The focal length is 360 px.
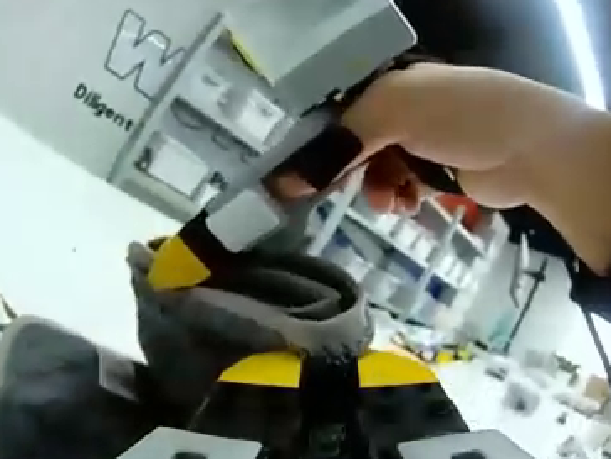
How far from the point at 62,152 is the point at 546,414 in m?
3.139

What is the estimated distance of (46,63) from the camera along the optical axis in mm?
1832

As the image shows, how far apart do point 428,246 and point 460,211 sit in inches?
22.05

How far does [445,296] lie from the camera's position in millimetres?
4681

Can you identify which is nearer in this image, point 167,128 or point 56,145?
point 56,145

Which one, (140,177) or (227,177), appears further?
(227,177)

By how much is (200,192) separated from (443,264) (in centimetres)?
283.1

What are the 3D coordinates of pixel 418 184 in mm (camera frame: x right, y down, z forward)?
(64, -25, 194)

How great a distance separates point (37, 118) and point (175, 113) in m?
1.113

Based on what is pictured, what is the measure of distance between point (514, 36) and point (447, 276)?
2802mm

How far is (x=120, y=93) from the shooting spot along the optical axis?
226.2 centimetres

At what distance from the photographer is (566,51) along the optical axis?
1880mm

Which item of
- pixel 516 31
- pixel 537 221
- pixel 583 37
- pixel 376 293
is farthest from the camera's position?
pixel 537 221

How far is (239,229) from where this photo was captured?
0.444ft

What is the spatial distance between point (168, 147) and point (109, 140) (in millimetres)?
574

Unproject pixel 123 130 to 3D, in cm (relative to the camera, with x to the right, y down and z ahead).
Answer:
(-139.4, -71.2, 237.7)

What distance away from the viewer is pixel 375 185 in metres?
0.193

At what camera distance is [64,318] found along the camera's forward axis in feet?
0.848

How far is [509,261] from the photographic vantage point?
5242 mm

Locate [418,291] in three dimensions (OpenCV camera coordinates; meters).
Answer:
(1.215, 0.692, 3.693)

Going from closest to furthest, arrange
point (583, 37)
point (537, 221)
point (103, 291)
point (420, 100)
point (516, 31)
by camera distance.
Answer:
point (420, 100) < point (103, 291) < point (583, 37) < point (516, 31) < point (537, 221)

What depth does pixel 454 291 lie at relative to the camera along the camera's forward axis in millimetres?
4638

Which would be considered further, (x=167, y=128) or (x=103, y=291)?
(x=167, y=128)
